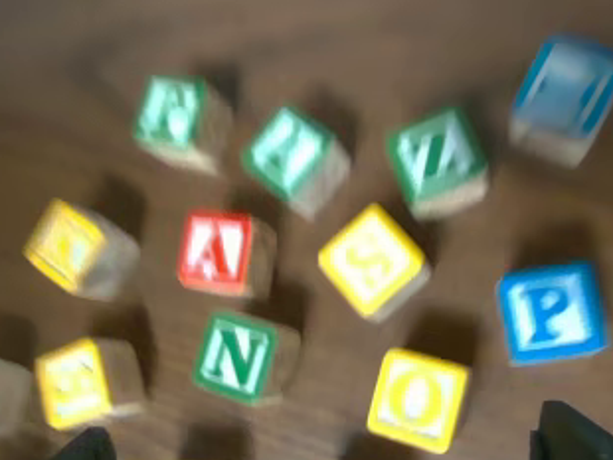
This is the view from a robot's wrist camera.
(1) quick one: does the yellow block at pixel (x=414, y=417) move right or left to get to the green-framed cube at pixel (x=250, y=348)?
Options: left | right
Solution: left
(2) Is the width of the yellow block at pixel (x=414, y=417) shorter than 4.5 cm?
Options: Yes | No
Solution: Yes
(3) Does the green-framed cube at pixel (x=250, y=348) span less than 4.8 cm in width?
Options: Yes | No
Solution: Yes
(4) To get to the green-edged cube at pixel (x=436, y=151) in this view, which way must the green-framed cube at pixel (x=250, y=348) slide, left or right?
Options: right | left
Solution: right
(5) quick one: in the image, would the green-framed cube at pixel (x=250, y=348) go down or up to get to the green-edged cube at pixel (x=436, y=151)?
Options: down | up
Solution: up
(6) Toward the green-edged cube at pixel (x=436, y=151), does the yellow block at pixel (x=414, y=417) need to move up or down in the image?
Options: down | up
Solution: up
